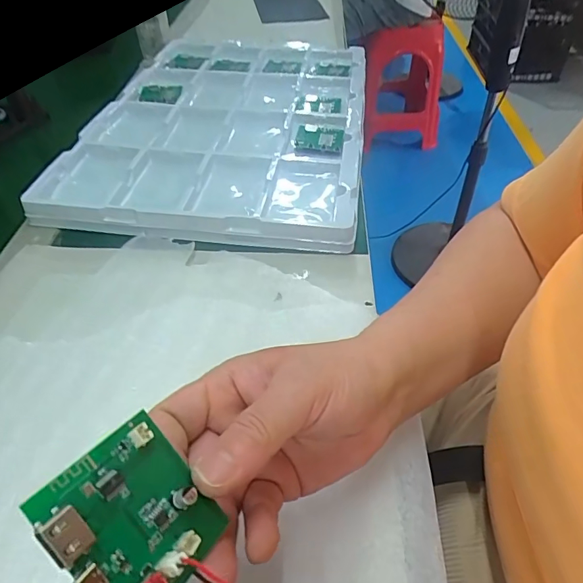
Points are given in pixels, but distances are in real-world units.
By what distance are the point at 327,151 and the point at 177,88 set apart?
0.854ft

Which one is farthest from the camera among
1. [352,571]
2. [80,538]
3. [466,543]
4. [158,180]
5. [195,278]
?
[158,180]

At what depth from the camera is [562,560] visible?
184 mm

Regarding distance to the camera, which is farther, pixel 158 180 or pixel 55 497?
pixel 158 180

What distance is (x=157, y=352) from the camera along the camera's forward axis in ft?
1.08

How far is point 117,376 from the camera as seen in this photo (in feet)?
1.03

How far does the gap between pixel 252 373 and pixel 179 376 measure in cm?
12.2

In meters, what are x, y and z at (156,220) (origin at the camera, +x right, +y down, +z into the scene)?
(-0.125, -0.066, 0.411)

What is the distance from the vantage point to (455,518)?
0.30m

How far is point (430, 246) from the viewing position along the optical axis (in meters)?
1.53

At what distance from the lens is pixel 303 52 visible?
0.69 meters

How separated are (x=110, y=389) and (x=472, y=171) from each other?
49.84 inches

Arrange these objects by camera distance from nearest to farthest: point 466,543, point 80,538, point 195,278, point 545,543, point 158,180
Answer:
point 80,538 → point 545,543 → point 466,543 → point 195,278 → point 158,180

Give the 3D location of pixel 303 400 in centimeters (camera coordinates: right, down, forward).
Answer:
(0.5, 4.6, 19.0)

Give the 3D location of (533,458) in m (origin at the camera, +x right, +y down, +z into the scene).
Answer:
(0.106, 0.074, 0.196)

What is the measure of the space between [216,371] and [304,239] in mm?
208

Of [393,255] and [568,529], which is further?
[393,255]

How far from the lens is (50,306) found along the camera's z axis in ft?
1.16

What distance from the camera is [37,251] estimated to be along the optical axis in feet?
1.33

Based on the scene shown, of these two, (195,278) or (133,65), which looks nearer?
(195,278)

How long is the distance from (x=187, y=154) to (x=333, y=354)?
0.34 metres

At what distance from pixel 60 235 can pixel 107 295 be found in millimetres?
105

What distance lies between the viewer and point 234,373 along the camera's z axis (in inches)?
8.64
